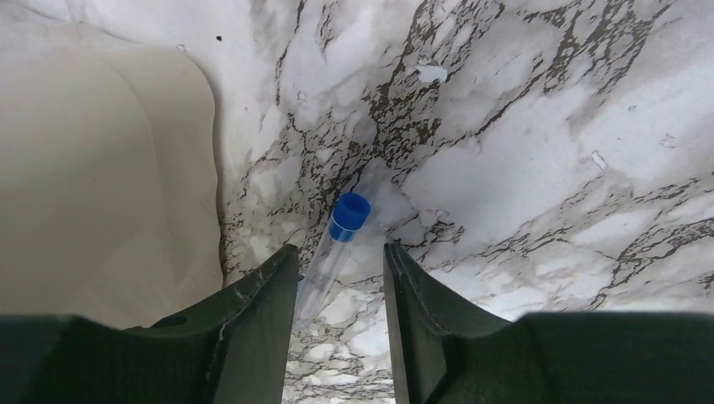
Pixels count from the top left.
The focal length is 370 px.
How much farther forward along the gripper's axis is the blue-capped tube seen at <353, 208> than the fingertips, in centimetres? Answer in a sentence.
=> Looking down the gripper's axis, the fingertips are behind the blue-capped tube seen at <353, 208> by 0.6 cm.
